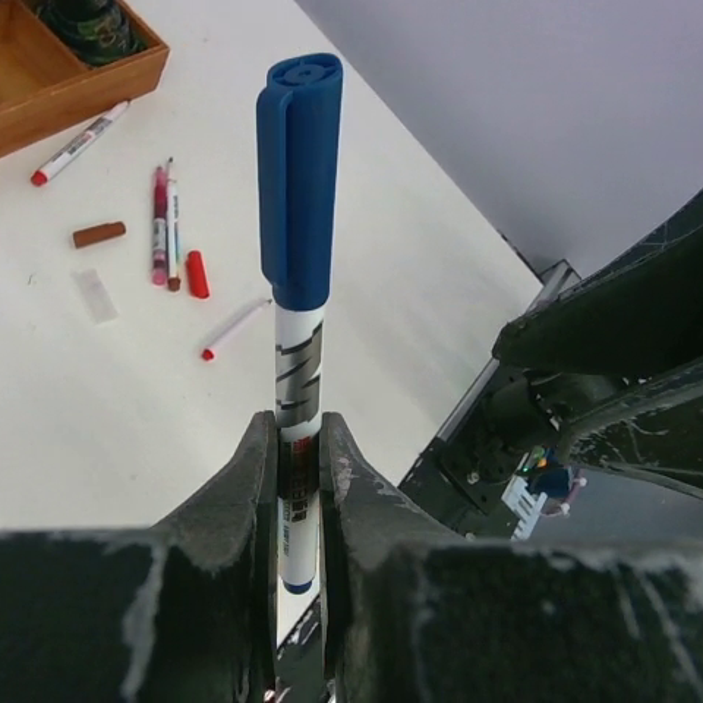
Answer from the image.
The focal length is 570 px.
Q: To place a cup beside the blue cap at (302, 95) on the side away from the red cap at (194, 259), should it go right or left of the blue cap at (302, 95) in the image?
a. right b. left
A: a
Q: If this photo were converted to a disparity image with closer points shown lighter, which would be darker, the red cap at (194, 259) or the blue cap at (302, 95)?
a. the blue cap b. the red cap
A: b
Q: With one ping from a sonar on the camera, would it pick up the echo off the blue cap at (302, 95) after the one off the red cap at (194, 259)?
a. yes b. no
A: b
Q: If the red cap at (194, 259) should be pushed toward the blue cap at (302, 95), do the fingers go on its right or left side in the camera image?
a. right b. left
A: b
